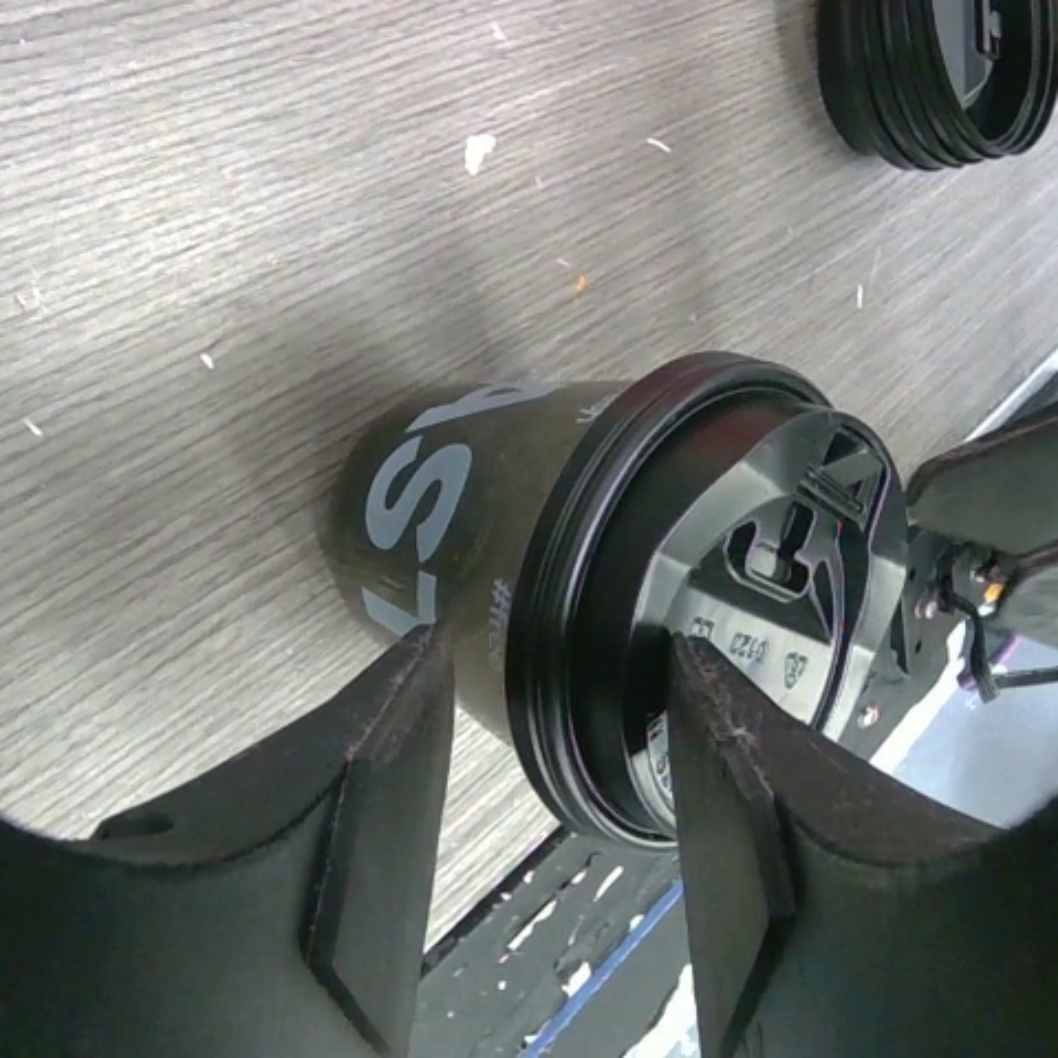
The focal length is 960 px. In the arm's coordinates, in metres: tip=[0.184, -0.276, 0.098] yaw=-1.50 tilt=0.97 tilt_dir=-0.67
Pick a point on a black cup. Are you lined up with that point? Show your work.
Black cup: at (574, 519)
Spot straight below the gripper: (554, 648)
Error right in the picture ≈ 0.000 m
Error up in the picture ≈ 0.021 m
Picture right, in the arm's axes = (cos(yaw), sin(yaw)) = (cos(-1.50), sin(-1.50)) = (0.071, -0.997)
Picture up, in the arm's axes = (-sin(yaw), cos(yaw)) = (0.997, 0.071)
Move = error right × picture right + error up × picture up = 0.000 × (0.071, -0.997) + 0.021 × (0.997, 0.071) = (0.021, 0.001) m
Goal = tip + move = (0.184, -0.276) + (0.021, 0.001) = (0.205, -0.275) m
Length of the move = √(0.021² + 0.001²) = 0.021 m
Lined up (within 0.02 m)? 0.021 ≥ 0.02, so no
